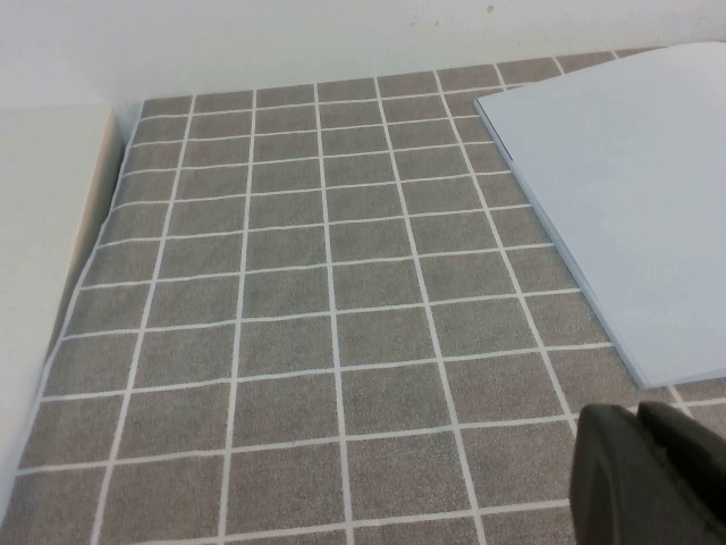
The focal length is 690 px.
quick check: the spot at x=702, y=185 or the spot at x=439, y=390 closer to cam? the spot at x=439, y=390
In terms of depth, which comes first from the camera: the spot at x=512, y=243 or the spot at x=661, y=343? the spot at x=661, y=343
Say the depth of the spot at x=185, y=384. around 12.8 inches
